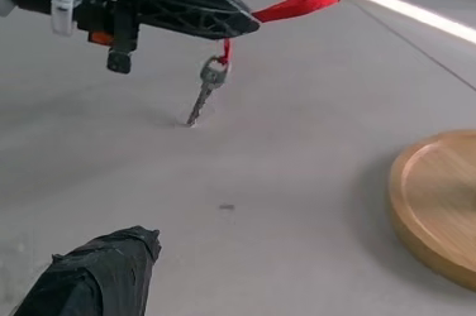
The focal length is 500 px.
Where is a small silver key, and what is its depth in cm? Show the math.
Location: (215, 68)
Edge pixels: (195, 121), (219, 58)
Size in pixels = sqrt((219 - 195)^2 + (121 - 58)^2) = 67 px
Actual size: about 4.7 cm
Distance from the camera = focal length * actual size / size in pixels = 500 * 4.7 / 67 = 35.1 cm
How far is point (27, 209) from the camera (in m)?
0.288
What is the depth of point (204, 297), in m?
0.241
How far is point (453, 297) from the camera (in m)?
0.237
